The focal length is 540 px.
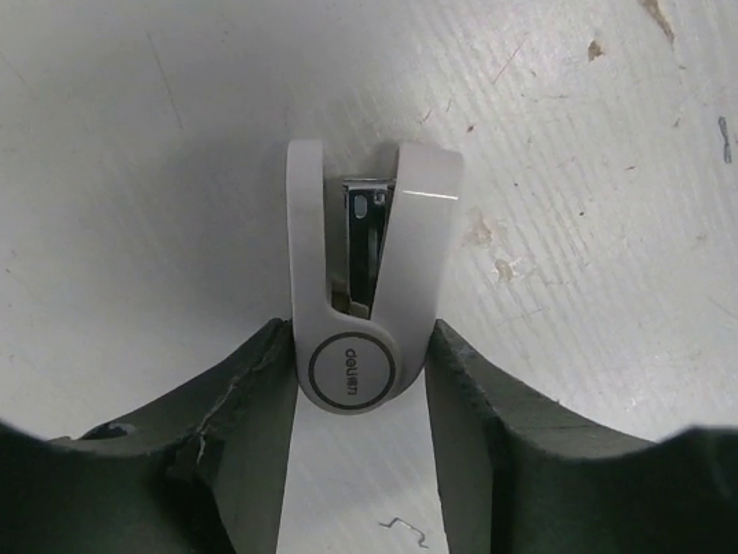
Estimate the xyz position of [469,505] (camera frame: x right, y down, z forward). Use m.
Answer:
(0.015, 0.035, 0.082)

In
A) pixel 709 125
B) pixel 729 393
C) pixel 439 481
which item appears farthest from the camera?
pixel 729 393

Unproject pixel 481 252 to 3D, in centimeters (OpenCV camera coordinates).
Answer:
(3.1, -0.7, 14.9)

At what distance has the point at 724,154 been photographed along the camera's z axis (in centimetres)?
14.2

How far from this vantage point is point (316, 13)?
0.420 ft

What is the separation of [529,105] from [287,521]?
0.15 metres

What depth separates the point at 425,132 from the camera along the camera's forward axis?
138 millimetres

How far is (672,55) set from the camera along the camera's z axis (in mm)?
133

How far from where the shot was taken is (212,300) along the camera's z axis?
151 mm

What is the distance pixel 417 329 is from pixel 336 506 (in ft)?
0.27

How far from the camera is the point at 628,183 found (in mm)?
144

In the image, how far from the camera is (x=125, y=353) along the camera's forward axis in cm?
15.6

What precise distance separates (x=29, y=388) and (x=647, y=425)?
0.621 feet

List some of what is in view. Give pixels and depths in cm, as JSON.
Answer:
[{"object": "loose bent staple", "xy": [422, 535], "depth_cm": 18.1}, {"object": "stapler", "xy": [400, 245], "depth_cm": 12.1}]

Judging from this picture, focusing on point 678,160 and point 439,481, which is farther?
point 678,160

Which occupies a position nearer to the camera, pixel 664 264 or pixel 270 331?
pixel 270 331

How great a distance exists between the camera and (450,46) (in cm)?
13.1

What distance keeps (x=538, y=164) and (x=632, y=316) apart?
0.178 ft
